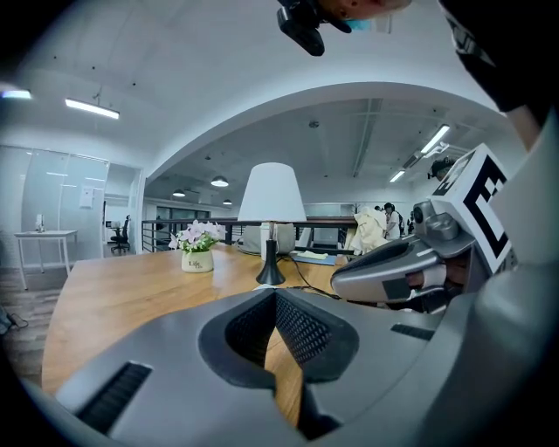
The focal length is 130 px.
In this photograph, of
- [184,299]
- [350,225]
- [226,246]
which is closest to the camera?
[184,299]

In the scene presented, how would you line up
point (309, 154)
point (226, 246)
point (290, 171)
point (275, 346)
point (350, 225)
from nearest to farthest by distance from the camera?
point (275, 346) < point (290, 171) < point (350, 225) < point (226, 246) < point (309, 154)

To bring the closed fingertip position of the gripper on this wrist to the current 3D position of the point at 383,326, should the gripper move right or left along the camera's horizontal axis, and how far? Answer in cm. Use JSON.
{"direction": "right", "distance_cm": 3.9}

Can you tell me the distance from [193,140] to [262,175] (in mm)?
2086

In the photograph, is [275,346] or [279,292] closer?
[279,292]

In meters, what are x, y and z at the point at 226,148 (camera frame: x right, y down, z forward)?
(-1.463, -2.166, 3.346)

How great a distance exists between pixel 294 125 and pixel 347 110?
44.90 inches

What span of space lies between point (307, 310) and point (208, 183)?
258.72 inches

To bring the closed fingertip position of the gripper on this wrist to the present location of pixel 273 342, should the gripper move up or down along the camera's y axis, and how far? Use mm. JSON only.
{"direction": "down", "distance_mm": 139}

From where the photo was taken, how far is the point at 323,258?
64.7 cm

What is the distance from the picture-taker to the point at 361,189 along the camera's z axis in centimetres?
471.8

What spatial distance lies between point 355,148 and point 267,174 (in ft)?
13.419

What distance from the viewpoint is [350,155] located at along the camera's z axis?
349.8cm

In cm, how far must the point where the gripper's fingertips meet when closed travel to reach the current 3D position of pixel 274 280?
31.1

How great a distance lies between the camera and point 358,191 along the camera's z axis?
4762mm

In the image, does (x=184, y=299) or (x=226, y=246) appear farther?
(x=226, y=246)

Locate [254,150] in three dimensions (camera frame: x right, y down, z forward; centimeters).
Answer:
(-66.9, -213.9, 350.6)

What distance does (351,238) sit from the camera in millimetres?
815

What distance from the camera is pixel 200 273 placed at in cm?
42.8

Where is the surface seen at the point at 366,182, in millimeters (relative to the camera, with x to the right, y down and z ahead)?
(3585, -1670, 4617)

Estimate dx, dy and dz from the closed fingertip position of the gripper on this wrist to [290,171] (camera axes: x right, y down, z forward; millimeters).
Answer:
(30, -209, 262)

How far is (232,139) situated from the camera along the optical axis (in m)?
2.966

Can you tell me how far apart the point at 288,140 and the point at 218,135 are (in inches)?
81.88

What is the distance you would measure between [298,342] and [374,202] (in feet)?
19.785

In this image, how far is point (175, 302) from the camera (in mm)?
238

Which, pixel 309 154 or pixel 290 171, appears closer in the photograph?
pixel 290 171

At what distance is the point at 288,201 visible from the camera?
34.0 centimetres
